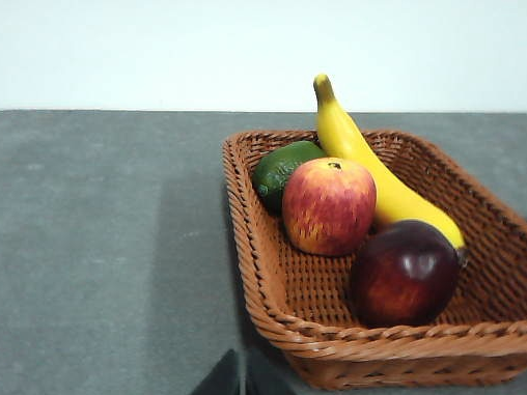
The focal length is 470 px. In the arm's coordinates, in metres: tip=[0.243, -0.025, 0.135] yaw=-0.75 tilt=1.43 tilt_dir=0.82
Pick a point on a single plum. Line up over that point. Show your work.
Single plum: at (404, 272)
Spot straight below the gripper: below the picture
Error right in the picture ≈ 0.090 m
Error up in the picture ≈ 0.133 m
Picture right, in the arm's axes = (cos(yaw), sin(yaw)) = (cos(-0.75), sin(-0.75)) = (0.732, -0.682)
Picture up, in the arm's axes = (-sin(yaw), cos(yaw)) = (0.682, 0.732)
Move = error right · picture right + error up · picture up = 0.090 · (0.732, -0.682) + 0.133 · (0.682, 0.732) = (0.157, 0.036) m
Target = tip + move = (0.243, -0.025) + (0.157, 0.036) = (0.400, 0.011) m
Distance to move = √(0.157² + 0.036²) = 0.161 m
Already lined up (within 0.02 m)? 0.161 ≥ 0.02, so no
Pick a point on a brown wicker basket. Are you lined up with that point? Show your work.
Brown wicker basket: at (391, 343)
Spot straight below the gripper: below the picture
Error right in the picture ≈ 0.068 m
Error up in the picture ≈ 0.074 m
Picture right, in the arm's axes = (cos(yaw), sin(yaw)) = (cos(-0.75), sin(-0.75)) = (0.732, -0.682)
Picture up, in the arm's axes = (-sin(yaw), cos(yaw)) = (0.682, 0.732)
Move = error right · picture right + error up · picture up = 0.068 · (0.732, -0.682) + 0.074 · (0.682, 0.732) = (0.100, 0.008) m
Target = tip + move = (0.243, -0.025) + (0.100, 0.008) = (0.343, -0.017) m
Distance to move = √(0.100² + 0.008²) = 0.100 m
Lined up (within 0.02 m)? 0.100 ≥ 0.02, so no
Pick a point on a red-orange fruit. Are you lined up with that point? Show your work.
Red-orange fruit: at (329, 205)
Spot straight below the gripper: below the picture
Error right in the picture ≈ 0.059 m
Error up in the picture ≈ 0.209 m
Picture right, in the arm's axes = (cos(yaw), sin(yaw)) = (cos(-0.75), sin(-0.75)) = (0.732, -0.682)
Picture up, in the arm's axes = (-sin(yaw), cos(yaw)) = (0.682, 0.732)
Move = error right · picture right + error up · picture up = 0.059 · (0.732, -0.682) + 0.209 · (0.682, 0.732) = (0.186, 0.113) m
Target = tip + move = (0.243, -0.025) + (0.186, 0.113) = (0.429, 0.088) m
Distance to move = √(0.186² + 0.113²) = 0.218 m
Lined up (within 0.02 m)? 0.218 ≥ 0.02, so no
